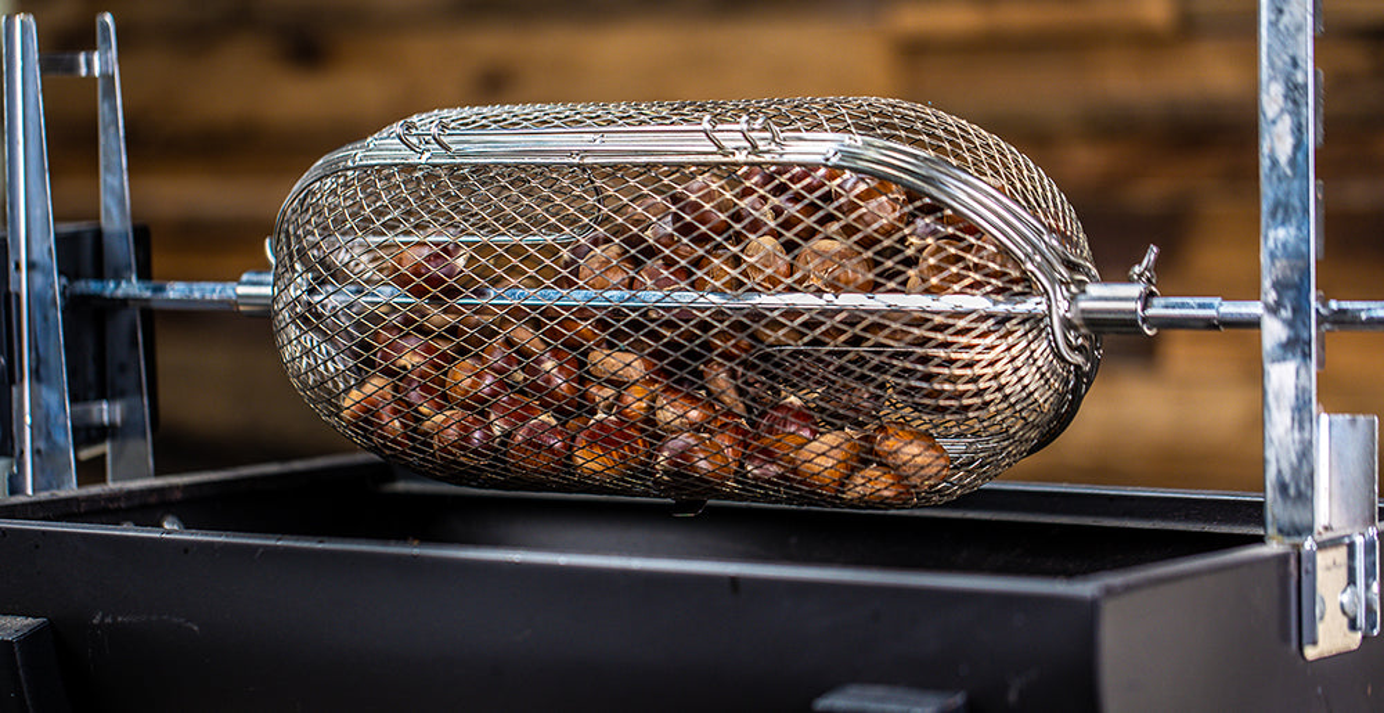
> Could you estimate how far the chestnut near (966, 269) is from the camera, in mm? No need to be exact.
894 millimeters
> Length of the straight line joining the chestnut near (966, 269) and the vertical metal post near (121, 266), in mm? No need to be exact.
458 millimeters
> What's farther from the viewpoint: the vertical metal post near (121, 266) or the roasted chestnut near (426, 269)?
the vertical metal post
> How far apart, point to point, are the roasted chestnut near (426, 269) and the wire mesh basket near (688, 298), in mm? No need to be exact.
114 millimeters
> The point at (1044, 553) — depth, in mm? No need to be exact.
1016 millimeters
